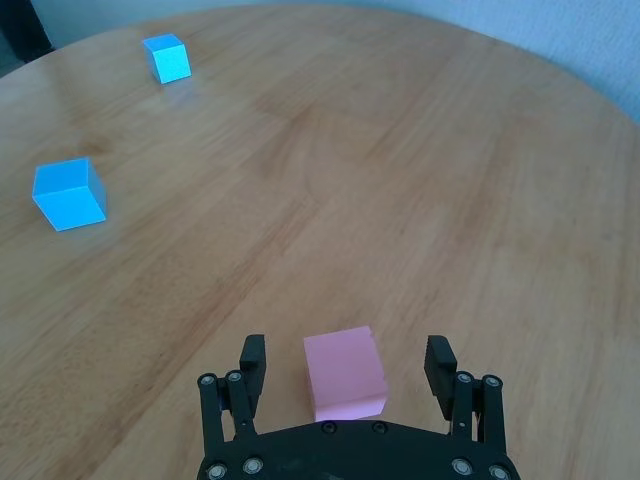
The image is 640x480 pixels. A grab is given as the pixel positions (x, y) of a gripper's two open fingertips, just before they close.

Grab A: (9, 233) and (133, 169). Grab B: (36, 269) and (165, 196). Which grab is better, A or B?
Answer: A

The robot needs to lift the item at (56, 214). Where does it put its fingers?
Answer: [[34, 213], [120, 193]]

